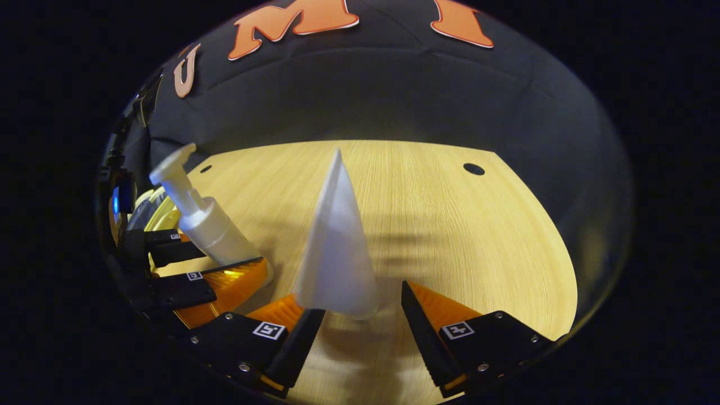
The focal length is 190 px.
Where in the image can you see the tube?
[337, 248]

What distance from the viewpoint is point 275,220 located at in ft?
0.871

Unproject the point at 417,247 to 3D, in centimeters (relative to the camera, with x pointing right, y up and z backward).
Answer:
(7.1, -5.7, -21.6)

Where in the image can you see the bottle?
(203, 216)

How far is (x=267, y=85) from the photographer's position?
30.8 centimetres

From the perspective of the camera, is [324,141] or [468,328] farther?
[324,141]

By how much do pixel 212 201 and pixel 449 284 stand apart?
0.251 metres

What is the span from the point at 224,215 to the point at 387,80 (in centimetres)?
40.5

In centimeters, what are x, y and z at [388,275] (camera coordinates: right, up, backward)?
(3.1, -8.7, -19.2)

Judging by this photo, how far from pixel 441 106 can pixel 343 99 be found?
230 mm

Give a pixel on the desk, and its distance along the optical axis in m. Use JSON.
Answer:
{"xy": [467, 225], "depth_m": 0.234}

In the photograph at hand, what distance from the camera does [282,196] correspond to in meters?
0.311

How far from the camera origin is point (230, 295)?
99mm

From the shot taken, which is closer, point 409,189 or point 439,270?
point 439,270

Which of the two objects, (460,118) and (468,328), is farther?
(460,118)

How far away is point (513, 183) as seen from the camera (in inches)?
11.82

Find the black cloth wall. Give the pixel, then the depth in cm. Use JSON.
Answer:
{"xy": [394, 95], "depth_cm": 33.1}

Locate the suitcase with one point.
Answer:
[154,205]

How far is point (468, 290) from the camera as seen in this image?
16.3 centimetres

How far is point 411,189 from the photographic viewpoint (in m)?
0.299

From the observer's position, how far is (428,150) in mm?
403

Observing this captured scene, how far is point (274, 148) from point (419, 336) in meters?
0.576
